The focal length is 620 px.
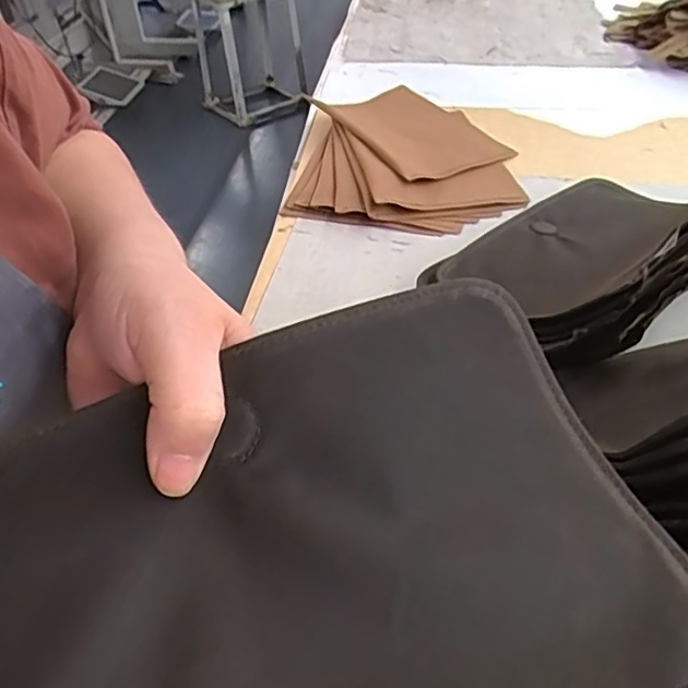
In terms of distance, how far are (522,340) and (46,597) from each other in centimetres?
16.8

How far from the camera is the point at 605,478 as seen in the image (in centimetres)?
20.6

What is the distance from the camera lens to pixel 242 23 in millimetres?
2475

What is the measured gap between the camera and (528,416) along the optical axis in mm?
211

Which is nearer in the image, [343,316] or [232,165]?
[343,316]

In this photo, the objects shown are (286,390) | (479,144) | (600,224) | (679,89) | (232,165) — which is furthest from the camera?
(232,165)

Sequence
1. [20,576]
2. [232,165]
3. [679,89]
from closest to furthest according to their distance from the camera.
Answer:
[20,576] < [679,89] < [232,165]

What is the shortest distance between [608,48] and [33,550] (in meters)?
0.898

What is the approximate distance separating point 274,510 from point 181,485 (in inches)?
1.12

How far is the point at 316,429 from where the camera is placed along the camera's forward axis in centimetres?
19.5

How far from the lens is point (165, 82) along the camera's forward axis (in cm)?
252.0

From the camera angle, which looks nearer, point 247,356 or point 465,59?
point 247,356

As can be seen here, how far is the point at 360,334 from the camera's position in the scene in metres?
0.206

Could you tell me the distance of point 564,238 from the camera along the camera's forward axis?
456 millimetres

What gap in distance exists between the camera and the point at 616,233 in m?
0.458

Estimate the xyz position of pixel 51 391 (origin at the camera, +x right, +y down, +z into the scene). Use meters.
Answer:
(-0.110, 0.018, 0.233)

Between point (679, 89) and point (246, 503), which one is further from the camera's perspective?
point (679, 89)

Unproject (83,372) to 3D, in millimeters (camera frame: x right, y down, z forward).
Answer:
(-96, 11, 227)

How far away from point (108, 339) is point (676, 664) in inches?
7.46

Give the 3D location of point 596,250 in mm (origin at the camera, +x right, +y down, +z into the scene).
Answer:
(176, -65, 430)

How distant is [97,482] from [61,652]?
4.5 centimetres

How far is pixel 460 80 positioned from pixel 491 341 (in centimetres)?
64.9

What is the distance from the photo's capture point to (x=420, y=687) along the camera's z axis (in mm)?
164
